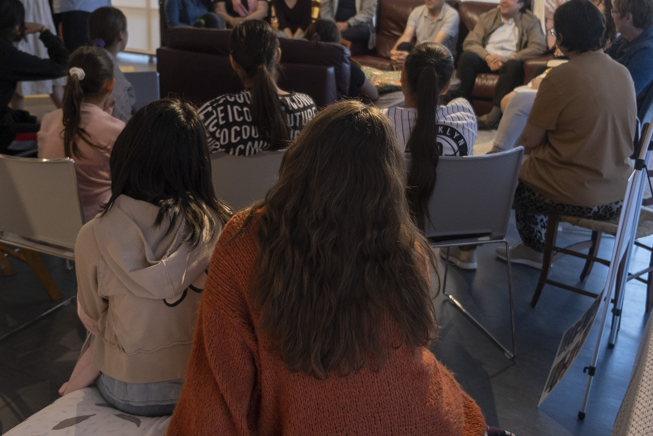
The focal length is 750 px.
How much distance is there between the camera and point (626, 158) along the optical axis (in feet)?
10.8

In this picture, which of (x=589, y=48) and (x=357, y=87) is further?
(x=357, y=87)

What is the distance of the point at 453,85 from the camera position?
6046 mm

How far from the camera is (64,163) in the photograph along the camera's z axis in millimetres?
2506

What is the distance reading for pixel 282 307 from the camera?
1.37 meters

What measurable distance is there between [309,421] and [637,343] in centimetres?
221

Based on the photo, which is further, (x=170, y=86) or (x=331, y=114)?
(x=170, y=86)

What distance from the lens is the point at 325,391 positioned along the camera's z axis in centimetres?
144

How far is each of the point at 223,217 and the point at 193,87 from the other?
351 cm

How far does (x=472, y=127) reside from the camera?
3041 mm

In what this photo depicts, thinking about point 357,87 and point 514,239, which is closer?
point 514,239

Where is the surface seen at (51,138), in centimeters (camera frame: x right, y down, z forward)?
(-111, -32, 293)

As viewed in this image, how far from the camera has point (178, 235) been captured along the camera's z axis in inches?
71.3

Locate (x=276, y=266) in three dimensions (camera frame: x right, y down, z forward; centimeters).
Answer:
(-9, 9, 137)

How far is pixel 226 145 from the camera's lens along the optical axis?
2.89 meters

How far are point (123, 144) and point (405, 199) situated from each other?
76 cm

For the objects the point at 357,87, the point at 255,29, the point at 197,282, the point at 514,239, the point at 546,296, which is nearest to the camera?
the point at 197,282

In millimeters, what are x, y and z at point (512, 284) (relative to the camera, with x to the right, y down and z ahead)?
(831, 296, 3482)

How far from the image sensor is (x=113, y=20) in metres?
3.60

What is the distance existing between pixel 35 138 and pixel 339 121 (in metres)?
2.84

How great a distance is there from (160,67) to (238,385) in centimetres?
430

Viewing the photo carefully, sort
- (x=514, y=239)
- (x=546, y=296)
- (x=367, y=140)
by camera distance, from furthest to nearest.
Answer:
1. (x=514, y=239)
2. (x=546, y=296)
3. (x=367, y=140)

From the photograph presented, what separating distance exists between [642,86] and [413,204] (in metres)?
1.85
